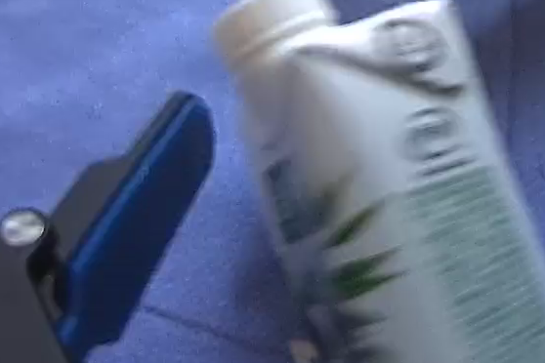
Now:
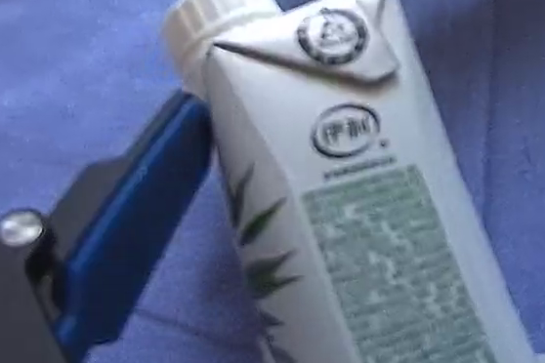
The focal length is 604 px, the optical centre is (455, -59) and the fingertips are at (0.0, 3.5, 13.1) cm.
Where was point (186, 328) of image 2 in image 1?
[217, 333]
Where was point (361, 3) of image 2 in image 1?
[428, 15]
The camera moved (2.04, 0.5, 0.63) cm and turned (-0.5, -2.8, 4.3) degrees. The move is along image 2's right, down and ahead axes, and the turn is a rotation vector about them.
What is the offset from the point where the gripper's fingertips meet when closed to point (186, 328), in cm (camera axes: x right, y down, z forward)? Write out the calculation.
In image 1: (217, 333)
Lens distortion: too large to triangulate
Estimated depth ≈ 11.4 cm
Right of the camera ≈ -6.6 cm
Down from the camera ≈ 9.5 cm
Offset = (right, down, depth) - fingertips = (-6.6, 9.5, 11.4) - (0.0, 3.5, 13.1) = (-6.6, 6.0, -1.7) cm
Between the fingers? no
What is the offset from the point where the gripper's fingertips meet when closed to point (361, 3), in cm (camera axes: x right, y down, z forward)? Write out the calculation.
In image 1: (428, 15)
Lens distortion: small
Corrected for the turn = (428, 15) rotated by (0.5, 2.8, -4.3) degrees = (463, 10)
Parallax in x = 463 - 361 = 102 px
Pixels from centre = 463 - 455 = 8 px
Depth = (focal length × move right - pixels from centre × move ahead) / parallax = (604 × 2.04 - 8 × 0.63) / 102 = (1232.16 - 5.04) / 102 = 1227.12 / 102 = 12.0 cm
Right of the camera = (x - centre x) × depth / focal length = (361 - 455) × 12.0 / 604 = -1.9 cm
Down from the camera = (y - centre y) × depth / focal length = (3 - (-59)) × 12.0 / 604 = 1.2 cm
Offset = (right, down, depth) - fingertips = (-1.9, 1.2, 12.0) - (0.0, 3.5, 13.1) = (-1.9, -2.3, -1.1) cm
Between the fingers? no
